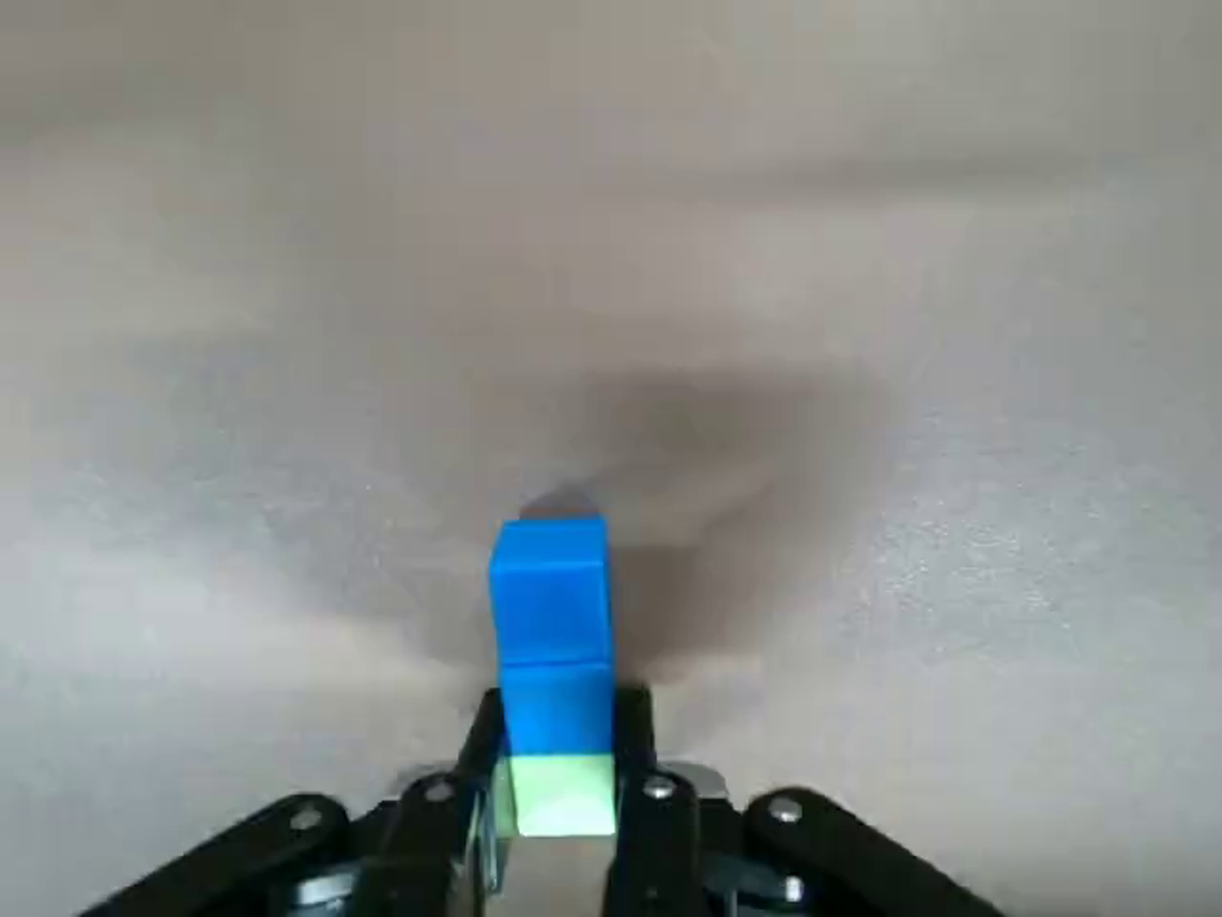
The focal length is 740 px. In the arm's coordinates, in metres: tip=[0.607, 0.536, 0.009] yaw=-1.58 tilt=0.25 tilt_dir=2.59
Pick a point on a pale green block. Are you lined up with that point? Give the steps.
Pale green block: pixel (566, 793)
Spot straight below the gripper: (573, 720)
Gap right in the image: about 0.004 m
Gap up in the image: about 0.003 m
Image right, in the arm's axes = (cos(yaw), sin(yaw)) = (cos(-1.58), sin(-1.58)) = (-0.009, -1.000)
Image up, in the arm's axes = (-sin(yaw), cos(yaw)) = (1.000, -0.009)
Move = gap right * image right + gap up * image up = 0.004 * (-0.009, -1.000) + 0.003 * (1.000, -0.009) = (0.003, -0.004) m
Target = tip + move = (0.607, 0.536) + (0.003, -0.004) = (0.610, 0.532) m
Distance to move = sqrt(0.003^2 + (-0.004)^2) = 0.005 m
Lined up (within 0.02 m)? 0.005 < 0.02, so yes
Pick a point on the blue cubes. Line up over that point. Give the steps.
Blue cubes: pixel (554, 614)
Spot straight below the gripper: (573, 720)
Gap right in the image: about 0.003 m
Gap up in the image: about 0.038 m
Image right, in the arm's axes = (cos(yaw), sin(yaw)) = (cos(-1.58), sin(-1.58)) = (-0.009, -1.000)
Image up, in the arm's axes = (-sin(yaw), cos(yaw)) = (1.000, -0.009)
Move = gap right * image right + gap up * image up = 0.003 * (-0.009, -1.000) + 0.038 * (1.000, -0.009) = (0.038, -0.003) m
Target = tip + move = (0.607, 0.536) + (0.038, -0.003) = (0.645, 0.533) m
Distance to move = sqrt(0.038^2 + (-0.003)^2) = 0.038 m
Already lined up (within 0.02 m)? 0.038 >= 0.02, so no
